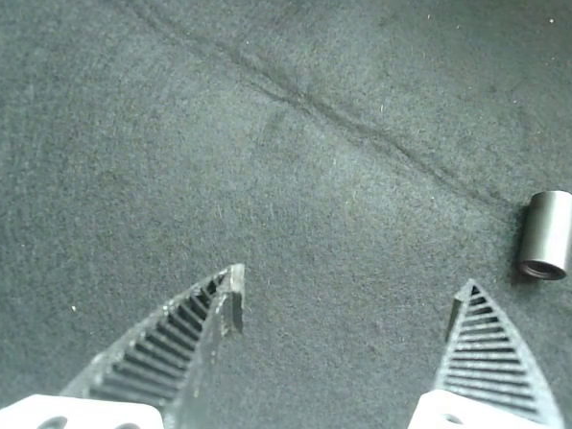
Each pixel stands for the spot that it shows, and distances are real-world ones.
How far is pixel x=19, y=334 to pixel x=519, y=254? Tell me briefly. The Euclidean distance from pixel x=19, y=334 to pixel x=519, y=254 measures 19.9 centimeters.
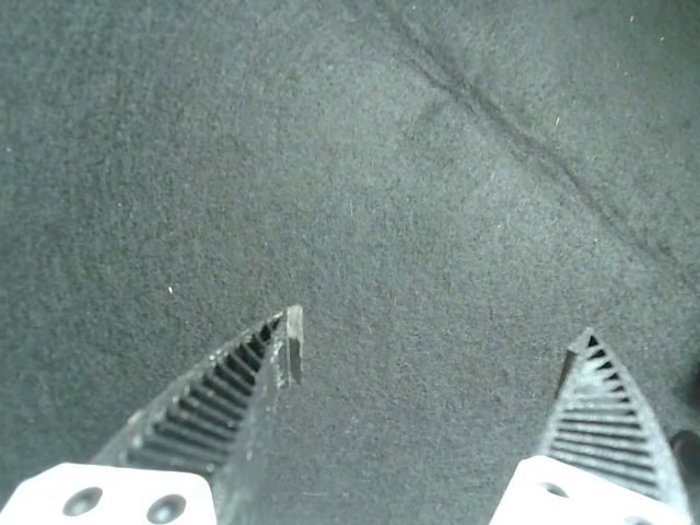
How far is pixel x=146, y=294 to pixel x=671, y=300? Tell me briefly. The Euclidean distance from pixel x=146, y=294 to pixel x=671, y=300 measures 18.6 centimeters.
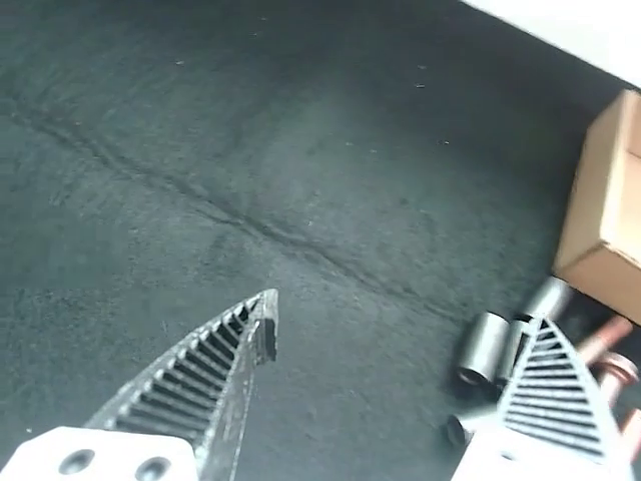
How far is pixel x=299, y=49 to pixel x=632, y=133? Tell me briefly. The Euclidean distance from pixel x=299, y=49 to pixel x=632, y=133 measures 24.4 centimeters.
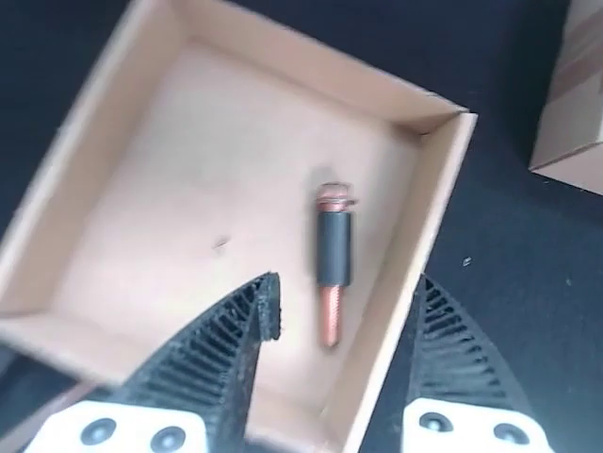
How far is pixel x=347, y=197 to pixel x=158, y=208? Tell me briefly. The Euclidean distance from pixel x=347, y=197 to pixel x=158, y=208 measures 9.8 centimeters.
